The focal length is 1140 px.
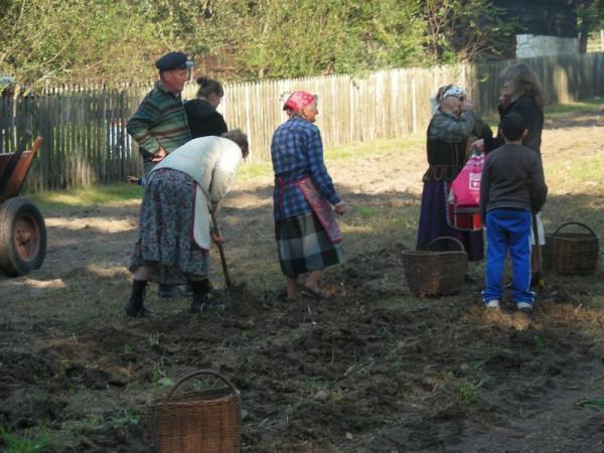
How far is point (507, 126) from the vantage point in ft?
27.2

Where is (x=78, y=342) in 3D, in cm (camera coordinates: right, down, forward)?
(-151, 78, 771)

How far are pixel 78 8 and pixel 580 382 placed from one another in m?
15.9

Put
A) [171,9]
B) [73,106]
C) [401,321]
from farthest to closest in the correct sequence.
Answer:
1. [171,9]
2. [73,106]
3. [401,321]

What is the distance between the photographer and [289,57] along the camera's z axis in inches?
1038

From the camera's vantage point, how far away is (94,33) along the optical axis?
71.4 feet

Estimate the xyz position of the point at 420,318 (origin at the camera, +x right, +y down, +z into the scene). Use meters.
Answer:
(0.87, 0.68, 8.46)

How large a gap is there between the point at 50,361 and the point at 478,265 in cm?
485

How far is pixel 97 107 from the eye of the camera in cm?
1917

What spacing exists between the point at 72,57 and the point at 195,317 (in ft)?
45.6

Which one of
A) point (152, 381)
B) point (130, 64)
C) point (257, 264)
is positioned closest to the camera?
point (152, 381)

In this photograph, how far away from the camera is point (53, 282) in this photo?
35.2 feet

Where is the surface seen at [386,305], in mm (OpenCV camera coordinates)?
(671, 630, 9133)

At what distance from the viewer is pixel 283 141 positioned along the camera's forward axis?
895 cm

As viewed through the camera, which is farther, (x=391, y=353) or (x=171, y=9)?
(x=171, y=9)

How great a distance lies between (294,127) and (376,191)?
825cm

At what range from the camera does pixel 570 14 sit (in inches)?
1906

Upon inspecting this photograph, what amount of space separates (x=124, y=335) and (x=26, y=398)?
1545 millimetres

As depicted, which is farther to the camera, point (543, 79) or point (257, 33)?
point (543, 79)

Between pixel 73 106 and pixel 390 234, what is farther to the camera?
pixel 73 106

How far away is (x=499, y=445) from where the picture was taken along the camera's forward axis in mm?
5586

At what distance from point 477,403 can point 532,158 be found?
264 cm

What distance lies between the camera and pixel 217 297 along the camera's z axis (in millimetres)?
9188
